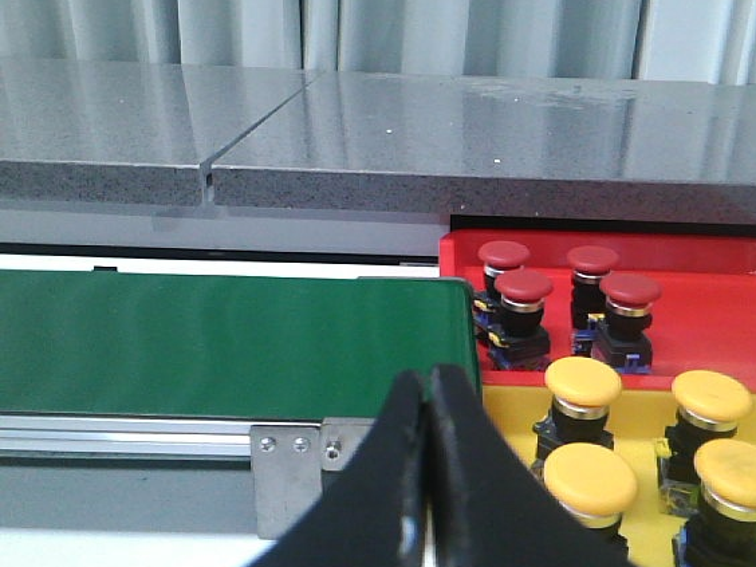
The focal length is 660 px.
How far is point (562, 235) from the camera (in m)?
0.619
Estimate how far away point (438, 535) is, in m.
0.089
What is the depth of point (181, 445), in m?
0.310
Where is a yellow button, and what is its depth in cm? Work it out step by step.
Position in the image: (579, 381)
Opposite edges: (544, 381), (621, 381)
Span in the image = 621 - 544 = 77 px
Real span: about 3.8 cm
Depth = focal length * real span / span in the image = 660 * 3.8 / 77 = 32.6 cm
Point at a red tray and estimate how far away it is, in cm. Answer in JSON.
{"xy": [745, 308], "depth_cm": 56.2}
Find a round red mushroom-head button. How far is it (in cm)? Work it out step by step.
Position in the image: (526, 287)
Opposite edges: (496, 286), (552, 286)
Span in the image = 552 - 496 = 56 px
Real span: about 3.6 cm
Depth = focal length * real span / span in the image = 660 * 3.6 / 56 = 42.4 cm
